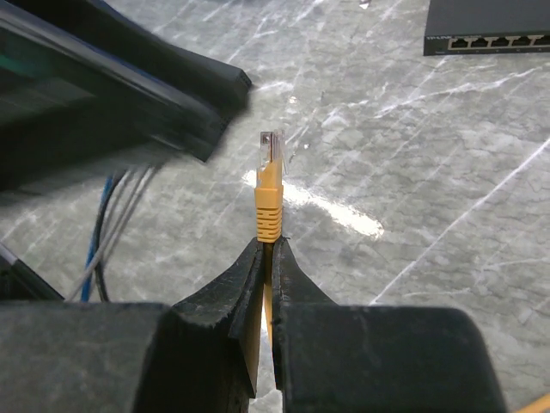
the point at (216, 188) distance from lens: 13.4 in
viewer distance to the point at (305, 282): 3.7 in
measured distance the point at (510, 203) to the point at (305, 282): 8.8 in
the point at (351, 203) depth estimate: 11.4 in
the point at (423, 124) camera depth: 11.2 in
